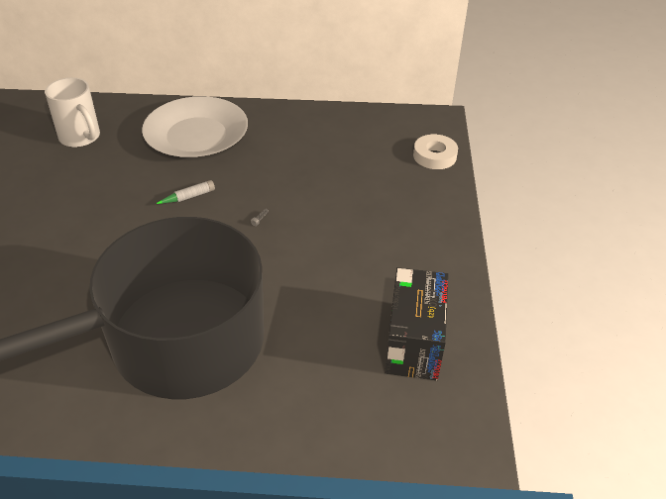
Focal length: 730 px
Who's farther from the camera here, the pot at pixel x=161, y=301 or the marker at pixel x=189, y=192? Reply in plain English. Out of the pot at pixel x=161, y=301 and the marker at pixel x=189, y=192, the one further from the camera is the marker.
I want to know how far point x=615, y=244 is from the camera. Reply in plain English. The z-distance from the camera to point x=615, y=244 is 217.9 centimetres.
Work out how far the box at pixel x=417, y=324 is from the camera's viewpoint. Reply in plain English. Relative to the camera, the box at pixel x=417, y=324 sits at a depth of 85.3 centimetres.
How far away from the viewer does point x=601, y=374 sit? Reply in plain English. From the lens, point x=601, y=374 is about 183.9 centimetres away.
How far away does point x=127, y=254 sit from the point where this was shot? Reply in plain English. In this image, the depth of point x=127, y=254 is roughly 91.0 centimetres.
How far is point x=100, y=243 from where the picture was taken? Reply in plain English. Point x=100, y=243 sits 104.6 centimetres from the camera.
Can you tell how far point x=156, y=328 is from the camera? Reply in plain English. Point x=156, y=328 appears at a camera distance of 93.0 centimetres.
